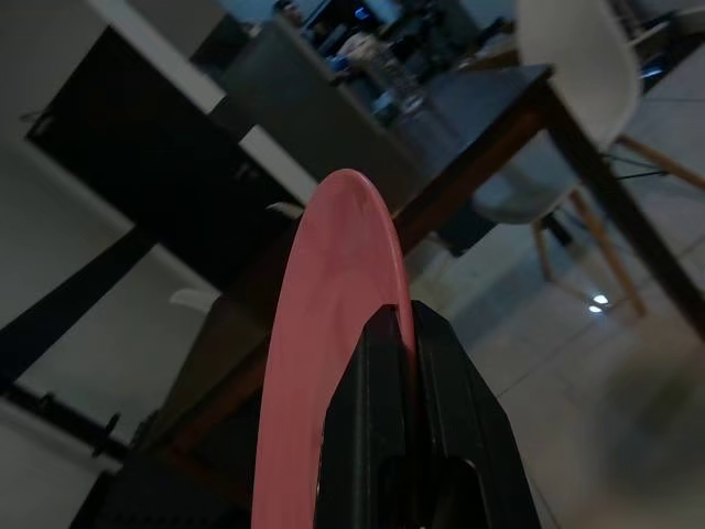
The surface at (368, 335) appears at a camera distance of 88 millimetres.
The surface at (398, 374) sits 77 millimetres from the camera.
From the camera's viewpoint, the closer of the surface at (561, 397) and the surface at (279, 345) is the surface at (279, 345).
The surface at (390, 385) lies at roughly 75 millimetres from the camera.
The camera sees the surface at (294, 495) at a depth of 186 millimetres.
